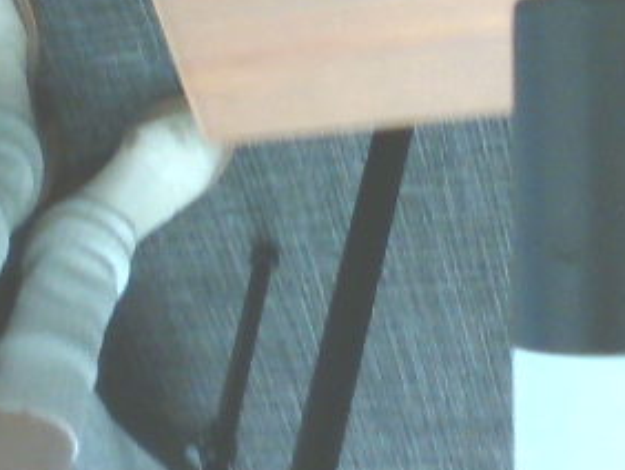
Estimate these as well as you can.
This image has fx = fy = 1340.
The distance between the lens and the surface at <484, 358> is 5.4 feet.
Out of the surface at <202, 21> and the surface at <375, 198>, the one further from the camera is the surface at <375, 198>.
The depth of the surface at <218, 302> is 5.6 feet.
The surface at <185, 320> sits 5.7 feet from the camera.
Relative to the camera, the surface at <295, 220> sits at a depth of 5.2 feet.
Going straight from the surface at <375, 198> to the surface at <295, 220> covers 1.5 feet.
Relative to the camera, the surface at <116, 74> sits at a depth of 4.8 feet.
